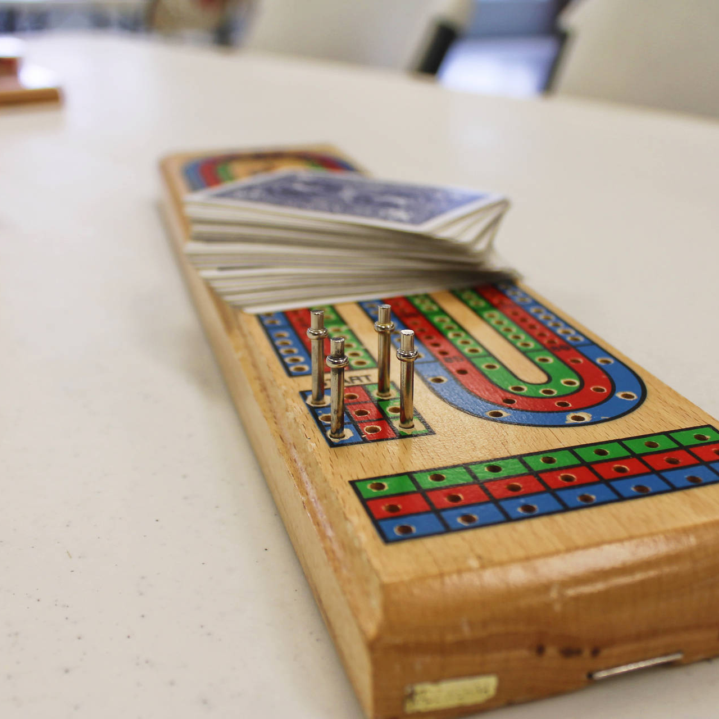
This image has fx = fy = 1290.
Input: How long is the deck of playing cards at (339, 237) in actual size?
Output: 0.087 metres
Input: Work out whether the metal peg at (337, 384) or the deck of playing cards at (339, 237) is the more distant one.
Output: The deck of playing cards
